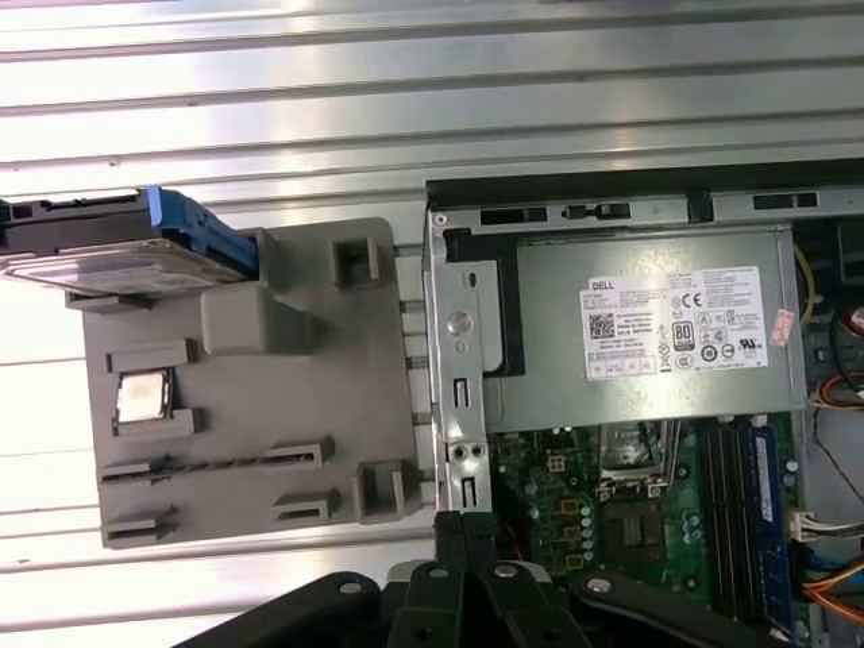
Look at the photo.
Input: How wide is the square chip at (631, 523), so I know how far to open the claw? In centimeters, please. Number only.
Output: 4.0
